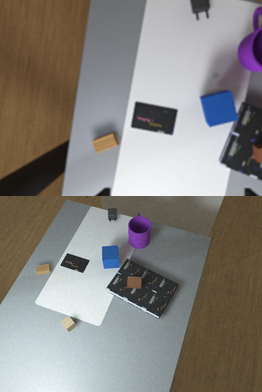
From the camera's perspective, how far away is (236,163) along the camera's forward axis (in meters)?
0.426

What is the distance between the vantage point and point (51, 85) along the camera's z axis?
4.635 feet

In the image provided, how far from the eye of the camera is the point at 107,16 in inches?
18.43

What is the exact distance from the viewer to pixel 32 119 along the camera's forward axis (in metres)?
1.449

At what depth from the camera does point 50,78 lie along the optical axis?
1410mm

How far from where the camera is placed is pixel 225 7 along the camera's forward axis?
42.4 cm

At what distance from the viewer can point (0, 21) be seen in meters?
1.432

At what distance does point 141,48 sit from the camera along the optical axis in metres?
0.461

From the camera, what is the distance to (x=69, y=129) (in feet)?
4.646

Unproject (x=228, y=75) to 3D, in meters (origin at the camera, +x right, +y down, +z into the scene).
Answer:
(0.190, -0.045, 0.433)
